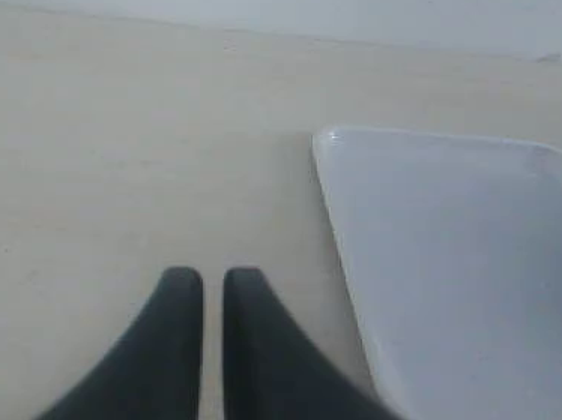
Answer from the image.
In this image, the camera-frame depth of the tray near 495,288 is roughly 42.3 cm.
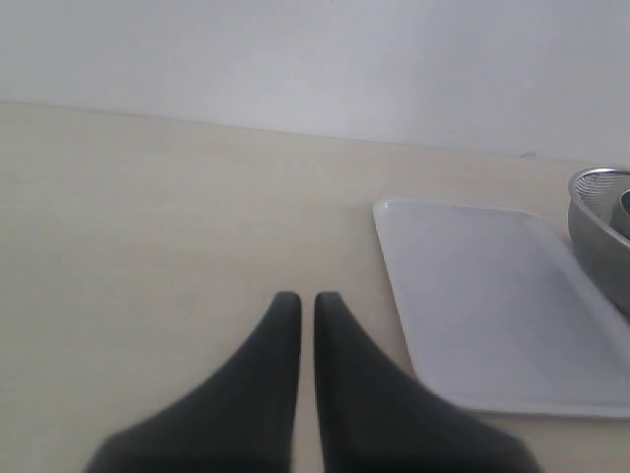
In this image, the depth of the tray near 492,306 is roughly 40.8 cm.
